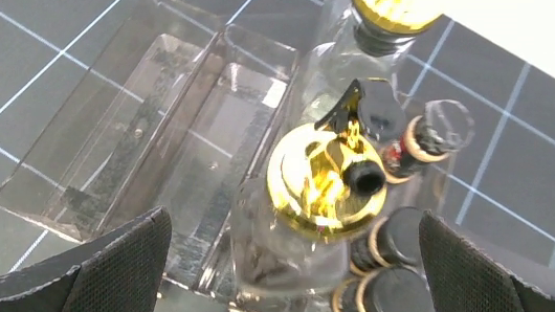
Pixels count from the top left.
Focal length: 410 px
**Question:** Does reaching the small black-capped bottle at (389, 301) mean moving the hand left or right?
A. right
B. left
**Answer:** A. right

**Question:** State the distance between the gripper fingertips and the tall bottle at (379, 7).
A. 4 cm
B. 12 cm
C. 8 cm
D. 5 cm
**Answer:** C. 8 cm

